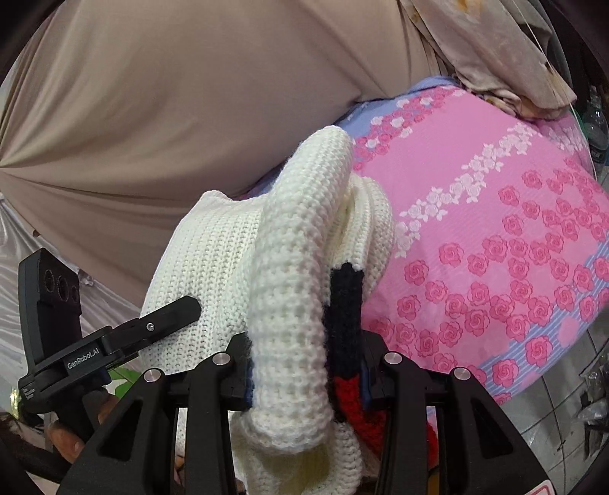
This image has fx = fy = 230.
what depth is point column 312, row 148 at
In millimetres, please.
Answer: 117 mm
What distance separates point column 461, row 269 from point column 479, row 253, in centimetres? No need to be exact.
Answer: 3 cm
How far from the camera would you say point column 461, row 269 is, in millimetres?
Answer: 256 mm
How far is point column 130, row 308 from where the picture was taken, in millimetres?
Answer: 860 mm
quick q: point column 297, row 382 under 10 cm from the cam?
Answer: Yes
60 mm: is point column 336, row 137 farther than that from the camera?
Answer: Yes
